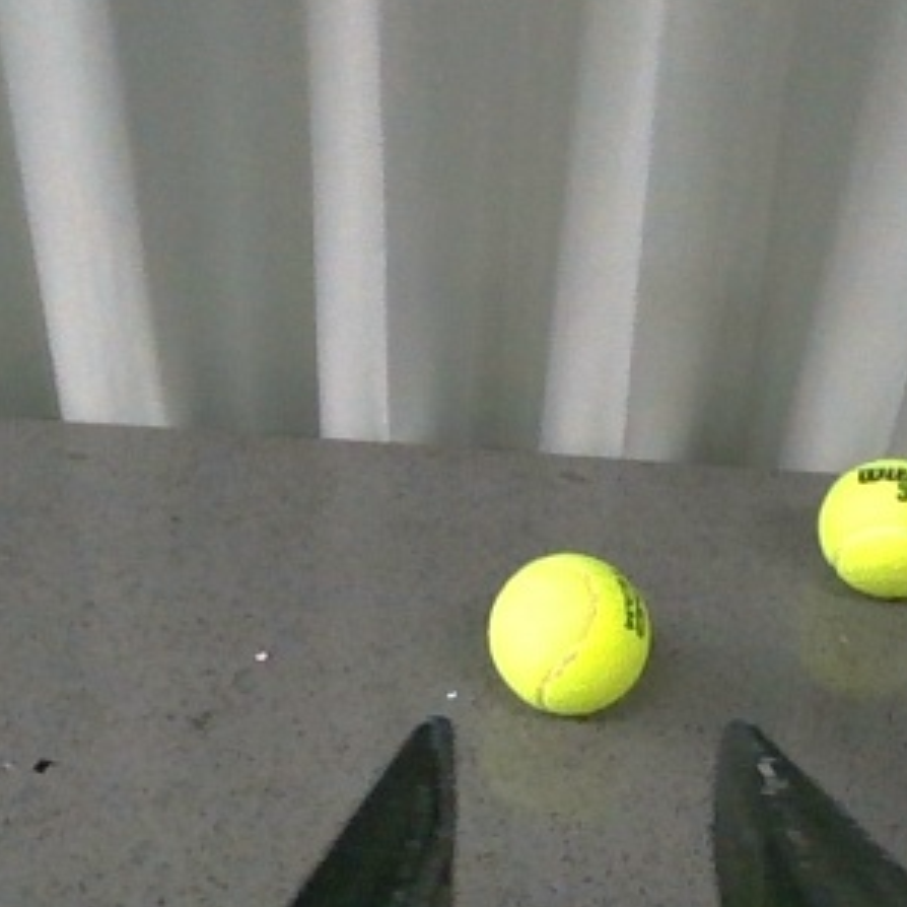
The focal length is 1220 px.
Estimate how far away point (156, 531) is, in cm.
62.6
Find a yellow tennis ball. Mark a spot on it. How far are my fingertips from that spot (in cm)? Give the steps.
Where the fingertips would meet: pixel (565, 770), depth ≈ 10.2 cm
Yellow tennis ball: pixel (570, 619), depth ≈ 48.8 cm
Forward = object depth − fingertip depth = 48.8 − 10.2 = 38.6 cm
Right of the fingertips ≈ 3.6 cm
Down from the fingertips ≈ 2.1 cm
Distance = √(forward² + right² + down²) = √(38.6² + 3.6² + 2.1²) = 38.8 cm
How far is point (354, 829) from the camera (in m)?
0.084
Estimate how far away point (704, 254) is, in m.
0.656
